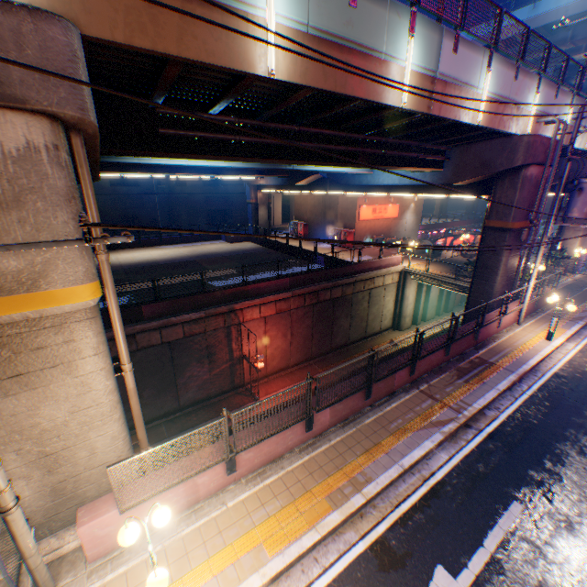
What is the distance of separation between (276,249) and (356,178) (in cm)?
1221

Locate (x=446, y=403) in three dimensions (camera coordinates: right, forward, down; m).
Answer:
(5.16, 9.92, 3.71)

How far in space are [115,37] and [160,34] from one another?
85cm

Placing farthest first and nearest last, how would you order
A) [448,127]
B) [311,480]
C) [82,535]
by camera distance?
[448,127] > [311,480] > [82,535]

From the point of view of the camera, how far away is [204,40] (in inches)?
241

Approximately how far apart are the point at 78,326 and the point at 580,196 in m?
18.3

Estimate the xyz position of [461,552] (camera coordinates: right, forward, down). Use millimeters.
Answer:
(3465, 6043, 5335)

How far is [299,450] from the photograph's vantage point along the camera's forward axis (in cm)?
806

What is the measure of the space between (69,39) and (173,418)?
17.5 meters

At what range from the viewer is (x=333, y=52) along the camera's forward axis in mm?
7836

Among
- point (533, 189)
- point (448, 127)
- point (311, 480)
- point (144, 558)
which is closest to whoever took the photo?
point (144, 558)

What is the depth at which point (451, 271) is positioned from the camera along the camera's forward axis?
2466 centimetres

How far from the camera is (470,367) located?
11.9 m

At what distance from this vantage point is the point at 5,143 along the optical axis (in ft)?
14.6

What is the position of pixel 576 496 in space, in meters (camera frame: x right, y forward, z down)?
(6.89, 7.15, 4.95)

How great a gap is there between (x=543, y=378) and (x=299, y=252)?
20961 millimetres

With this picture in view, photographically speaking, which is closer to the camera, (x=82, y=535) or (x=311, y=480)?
(x=82, y=535)

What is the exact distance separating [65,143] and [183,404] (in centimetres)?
1609

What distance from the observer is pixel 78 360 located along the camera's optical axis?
232 inches

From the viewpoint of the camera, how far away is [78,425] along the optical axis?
622 centimetres

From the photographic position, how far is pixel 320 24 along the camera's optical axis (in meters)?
7.38

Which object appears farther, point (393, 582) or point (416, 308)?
point (416, 308)

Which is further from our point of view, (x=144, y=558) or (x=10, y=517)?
(x=144, y=558)
